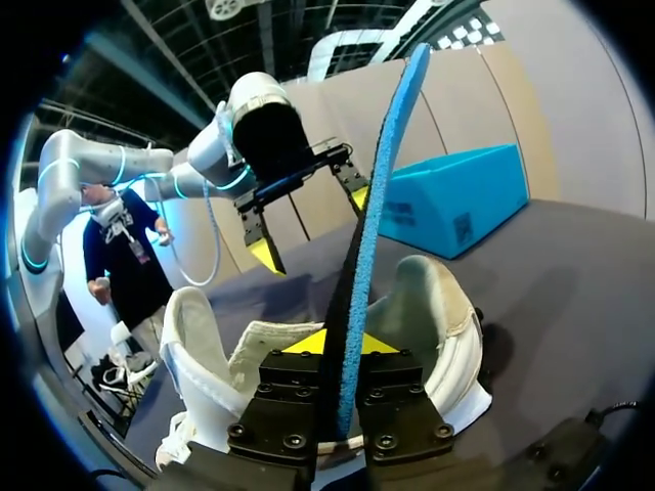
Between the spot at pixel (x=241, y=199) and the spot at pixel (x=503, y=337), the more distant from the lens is the spot at pixel (x=241, y=199).
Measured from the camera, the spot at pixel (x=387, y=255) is 17 in away.
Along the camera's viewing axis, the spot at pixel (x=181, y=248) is 59 in out.
